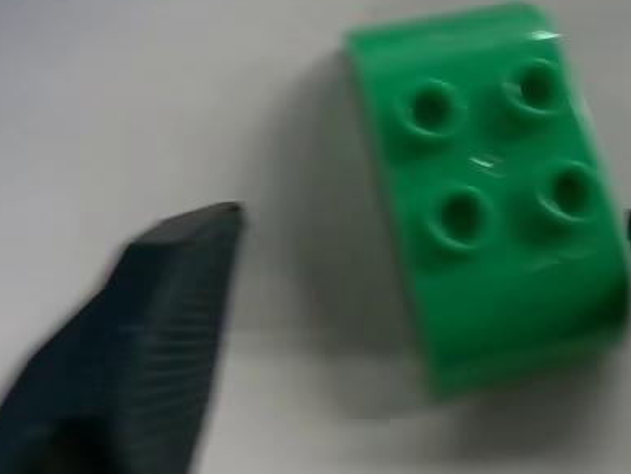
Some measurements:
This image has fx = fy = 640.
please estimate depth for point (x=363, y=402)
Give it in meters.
0.105 meters.
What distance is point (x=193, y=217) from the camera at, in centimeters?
9.8 centimeters.
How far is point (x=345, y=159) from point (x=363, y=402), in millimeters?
41 millimeters.
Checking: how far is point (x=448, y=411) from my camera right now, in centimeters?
10.3 centimeters.
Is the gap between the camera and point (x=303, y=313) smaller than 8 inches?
Yes.
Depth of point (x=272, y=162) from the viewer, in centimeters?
11.5 centimeters.
